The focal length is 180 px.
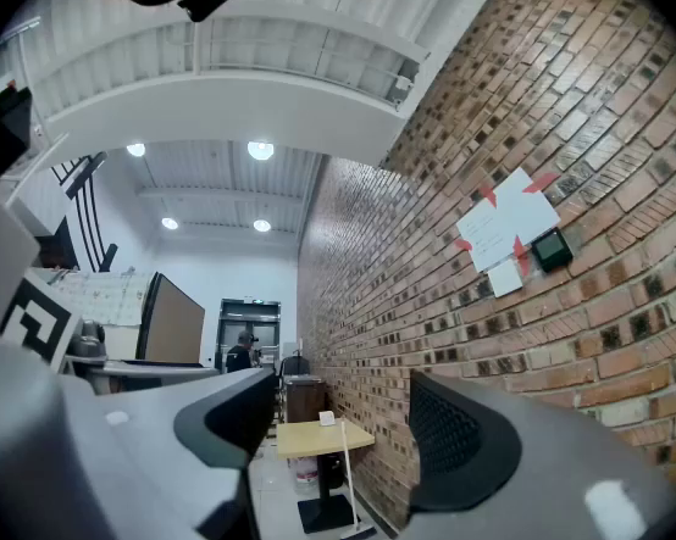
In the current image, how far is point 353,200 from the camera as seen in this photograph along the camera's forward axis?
165.0 centimetres

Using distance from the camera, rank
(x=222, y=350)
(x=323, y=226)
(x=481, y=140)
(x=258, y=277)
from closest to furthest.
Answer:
1. (x=481, y=140)
2. (x=323, y=226)
3. (x=222, y=350)
4. (x=258, y=277)

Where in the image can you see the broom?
(350, 488)

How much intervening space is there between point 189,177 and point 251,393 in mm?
6281

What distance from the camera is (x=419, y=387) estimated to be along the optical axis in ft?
0.24

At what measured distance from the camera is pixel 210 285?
17.018 ft

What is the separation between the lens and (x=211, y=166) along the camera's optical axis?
390.1cm

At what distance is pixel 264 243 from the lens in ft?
20.59

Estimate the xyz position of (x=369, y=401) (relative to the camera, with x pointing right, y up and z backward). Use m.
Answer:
(0.204, -0.864, -1.027)

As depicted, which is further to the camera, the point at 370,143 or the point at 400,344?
the point at 370,143

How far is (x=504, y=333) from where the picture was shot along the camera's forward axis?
390mm

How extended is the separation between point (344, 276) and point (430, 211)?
3.464 feet

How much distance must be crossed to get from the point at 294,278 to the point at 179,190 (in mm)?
4550

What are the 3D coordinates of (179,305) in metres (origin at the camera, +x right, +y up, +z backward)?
(-1.356, -0.283, -1.275)

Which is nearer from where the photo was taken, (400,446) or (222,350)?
(400,446)

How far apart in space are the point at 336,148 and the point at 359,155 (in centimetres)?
16.2

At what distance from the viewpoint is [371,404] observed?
0.99 metres

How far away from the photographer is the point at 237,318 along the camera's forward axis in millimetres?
5149
